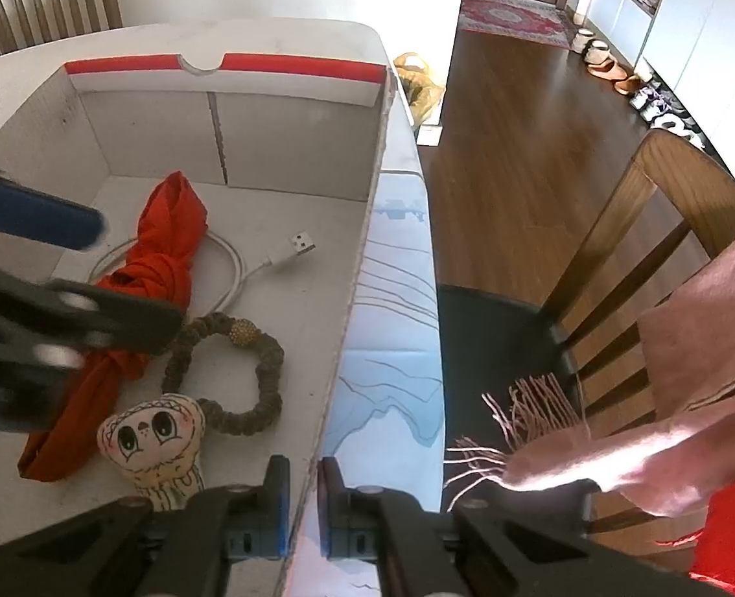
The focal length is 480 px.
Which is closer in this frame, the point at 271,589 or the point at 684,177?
the point at 271,589

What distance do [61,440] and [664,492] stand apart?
1.609ft

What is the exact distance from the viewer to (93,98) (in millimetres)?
264

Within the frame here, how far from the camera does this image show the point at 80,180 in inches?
11.49

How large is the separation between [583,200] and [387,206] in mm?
1401

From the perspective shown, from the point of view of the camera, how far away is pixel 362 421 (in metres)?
0.246

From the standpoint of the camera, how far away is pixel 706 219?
1.313ft

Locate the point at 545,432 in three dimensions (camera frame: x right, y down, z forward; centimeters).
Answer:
(23.3, 16.5, 57.7)

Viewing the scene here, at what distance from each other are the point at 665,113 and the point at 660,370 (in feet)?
6.495

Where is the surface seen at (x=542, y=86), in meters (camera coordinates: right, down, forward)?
(0.801, -0.956, 1.918)

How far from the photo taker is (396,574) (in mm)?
63

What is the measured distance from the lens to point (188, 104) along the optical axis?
0.269m

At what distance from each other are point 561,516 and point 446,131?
1382 millimetres

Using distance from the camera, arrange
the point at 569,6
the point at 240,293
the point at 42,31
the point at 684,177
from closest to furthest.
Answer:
the point at 240,293, the point at 684,177, the point at 42,31, the point at 569,6

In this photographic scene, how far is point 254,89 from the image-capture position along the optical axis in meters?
0.257

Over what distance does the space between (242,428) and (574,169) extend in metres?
1.678

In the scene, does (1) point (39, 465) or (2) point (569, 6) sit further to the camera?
(2) point (569, 6)

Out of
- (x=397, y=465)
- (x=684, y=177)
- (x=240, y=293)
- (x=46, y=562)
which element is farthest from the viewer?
(x=684, y=177)

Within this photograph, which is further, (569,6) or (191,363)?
(569,6)

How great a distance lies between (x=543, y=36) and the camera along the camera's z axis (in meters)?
2.227

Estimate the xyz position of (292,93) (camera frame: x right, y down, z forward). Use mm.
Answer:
(-39, -119, 257)

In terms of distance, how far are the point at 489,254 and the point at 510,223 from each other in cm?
15.7

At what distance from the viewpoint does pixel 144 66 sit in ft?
0.803
